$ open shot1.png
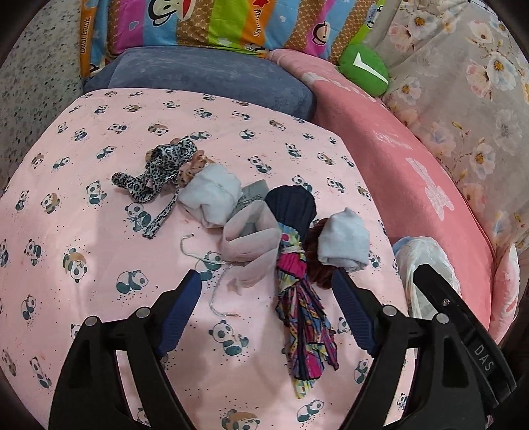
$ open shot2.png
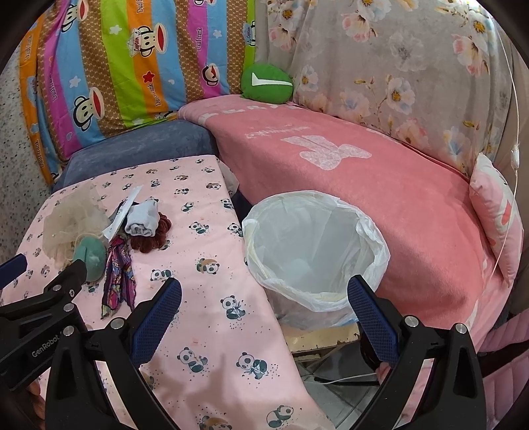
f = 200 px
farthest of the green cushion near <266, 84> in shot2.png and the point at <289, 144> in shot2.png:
The green cushion near <266, 84> in shot2.png.
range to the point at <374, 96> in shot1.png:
0.98 metres.
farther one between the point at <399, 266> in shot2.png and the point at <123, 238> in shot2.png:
The point at <399, 266> in shot2.png.
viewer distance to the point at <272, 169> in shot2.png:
0.56 metres.
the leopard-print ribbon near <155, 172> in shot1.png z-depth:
0.19 metres.
